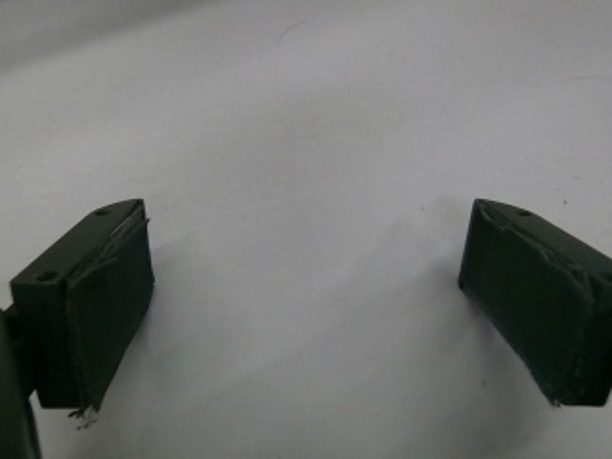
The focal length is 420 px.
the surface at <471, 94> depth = 5.4 in
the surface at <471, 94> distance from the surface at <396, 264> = 2.6 in
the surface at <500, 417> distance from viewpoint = 3.8 in
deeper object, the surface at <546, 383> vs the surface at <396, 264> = the surface at <396, 264>
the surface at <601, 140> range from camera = 5.2 in
